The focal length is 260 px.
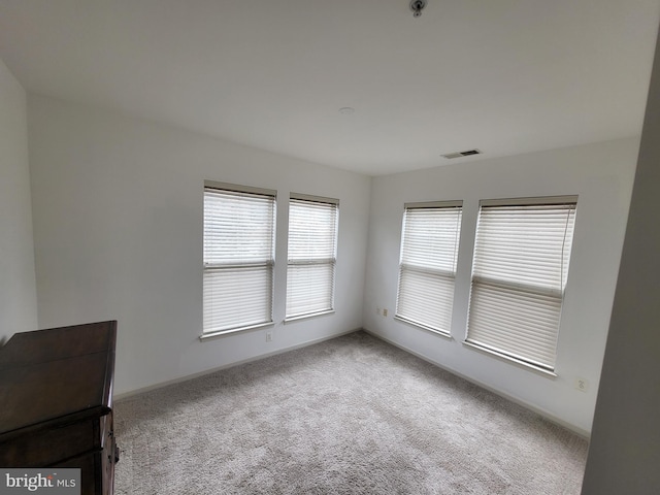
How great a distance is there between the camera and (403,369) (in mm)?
3027

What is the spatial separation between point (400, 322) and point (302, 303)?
136 cm

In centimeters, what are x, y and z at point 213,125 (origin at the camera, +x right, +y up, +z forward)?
(-100, 105, 223)

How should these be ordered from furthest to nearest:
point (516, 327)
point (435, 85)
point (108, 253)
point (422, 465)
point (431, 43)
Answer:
1. point (516, 327)
2. point (108, 253)
3. point (422, 465)
4. point (435, 85)
5. point (431, 43)

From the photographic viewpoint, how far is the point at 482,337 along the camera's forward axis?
280 cm

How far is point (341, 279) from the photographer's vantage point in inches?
149

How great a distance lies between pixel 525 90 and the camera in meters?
1.47

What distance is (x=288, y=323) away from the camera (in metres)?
3.28

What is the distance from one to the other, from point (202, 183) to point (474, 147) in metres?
2.61

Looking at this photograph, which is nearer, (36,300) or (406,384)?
(36,300)

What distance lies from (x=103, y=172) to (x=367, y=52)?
7.16 feet

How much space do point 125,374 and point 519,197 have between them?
396 centimetres

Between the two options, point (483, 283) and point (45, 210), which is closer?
point (45, 210)

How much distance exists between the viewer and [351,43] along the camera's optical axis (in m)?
1.19

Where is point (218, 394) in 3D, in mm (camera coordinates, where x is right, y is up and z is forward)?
(-1046, -1373, 2428)

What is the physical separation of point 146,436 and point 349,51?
282 centimetres

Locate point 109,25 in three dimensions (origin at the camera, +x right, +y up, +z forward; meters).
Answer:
(-0.96, 0.97, 1.14)

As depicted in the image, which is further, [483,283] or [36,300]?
[483,283]

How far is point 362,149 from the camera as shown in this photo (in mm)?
2650

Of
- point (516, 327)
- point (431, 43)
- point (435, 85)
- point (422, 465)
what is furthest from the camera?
point (516, 327)

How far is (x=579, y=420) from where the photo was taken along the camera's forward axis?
86.5 inches

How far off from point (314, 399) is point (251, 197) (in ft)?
7.00

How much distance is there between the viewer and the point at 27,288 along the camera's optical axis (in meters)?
1.75
